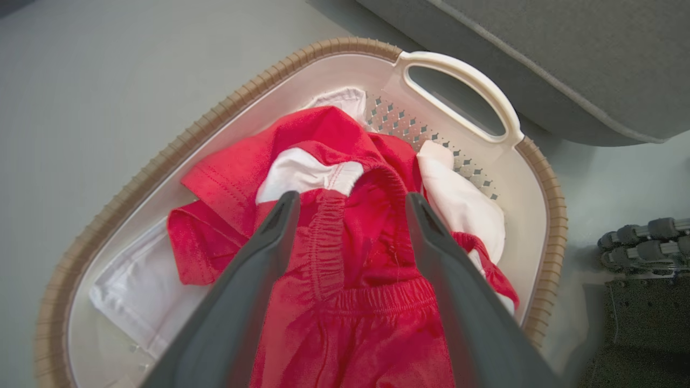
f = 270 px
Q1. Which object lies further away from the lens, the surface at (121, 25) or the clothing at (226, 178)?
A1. surface at (121, 25)

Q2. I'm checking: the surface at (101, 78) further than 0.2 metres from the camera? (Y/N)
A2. Y

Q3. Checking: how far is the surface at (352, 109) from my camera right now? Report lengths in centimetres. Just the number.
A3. 23

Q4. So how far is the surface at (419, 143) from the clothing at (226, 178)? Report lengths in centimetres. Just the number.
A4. 16

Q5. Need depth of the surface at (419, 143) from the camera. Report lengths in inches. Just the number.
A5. 9

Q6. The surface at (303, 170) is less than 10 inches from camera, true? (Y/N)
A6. Y

